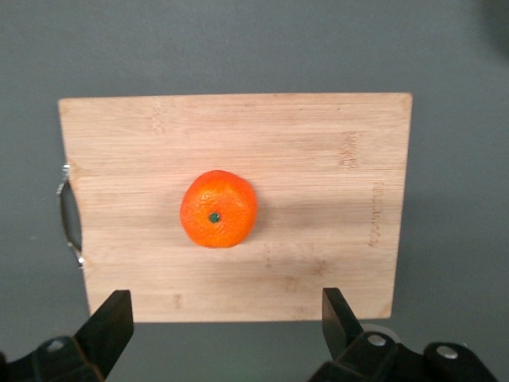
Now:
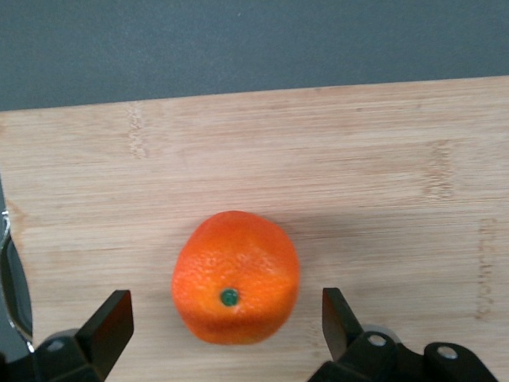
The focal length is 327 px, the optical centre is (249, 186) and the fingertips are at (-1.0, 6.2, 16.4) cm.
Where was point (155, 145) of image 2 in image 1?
[169, 125]
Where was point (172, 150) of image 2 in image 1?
[179, 129]
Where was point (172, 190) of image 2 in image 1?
[179, 155]
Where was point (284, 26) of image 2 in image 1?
[256, 50]
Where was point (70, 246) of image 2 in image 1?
[109, 189]
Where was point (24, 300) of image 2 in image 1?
[76, 226]
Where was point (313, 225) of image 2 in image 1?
[269, 182]
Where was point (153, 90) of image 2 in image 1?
[168, 88]
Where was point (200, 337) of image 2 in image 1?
[196, 242]
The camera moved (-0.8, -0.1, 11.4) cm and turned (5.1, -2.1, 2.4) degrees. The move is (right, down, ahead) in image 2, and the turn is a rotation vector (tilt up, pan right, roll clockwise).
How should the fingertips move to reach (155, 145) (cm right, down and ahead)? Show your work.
Match in image 1: (169, 125)
Lens distortion: small
Without the rotation = (169, 125) rotated by (-5.1, 2.1, -2.4) degrees = (181, 158)
Parallax in x = 181 - 155 = 26 px
Pixels from centre = 181 - 249 = -68 px
Depth = (focal length * move right - pixels from centre * move ahead) / parallax = (327 * (-0.8) - (-68) * 11.4) / 26 = (-261.6 - (-775.2)) / 26 = 513.6 / 26 = 19.8 cm
Right of the camera = (x - centre x) * depth / focal length = (155 - 249) * 19.8 / 327 = -5.7 cm
Down from the camera = (y - centre y) * depth / focal length = (145 - 186) * 19.8 / 327 = -2.5 cm
From the fingertips = (right, down, depth) - fingertips = (-5.7, -2.5, 19.8) - (-1.0, 6.2, 16.4) = (-4.7, -8.7, 3.4) cm
Between the fingers? no
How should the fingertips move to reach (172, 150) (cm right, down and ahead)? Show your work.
Match in image 1: (179, 129)
Lens distortion: small, but the shift is too small to rely on once the turn is undone
Depth: about 20.0 cm
Right of the camera = (x - centre x) * depth / focal length = (172 - 249) * 20.0 / 327 = -4.7 cm
Down from the camera = (y - centre y) * depth / focal length = (150 - 186) * 20.0 / 327 = -2.2 cm
From the fingertips = (right, down, depth) - fingertips = (-4.7, -2.2, 20.0) - (-1.0, 6.2, 16.4) = (-3.7, -8.4, 3.6) cm
Between the fingers? no
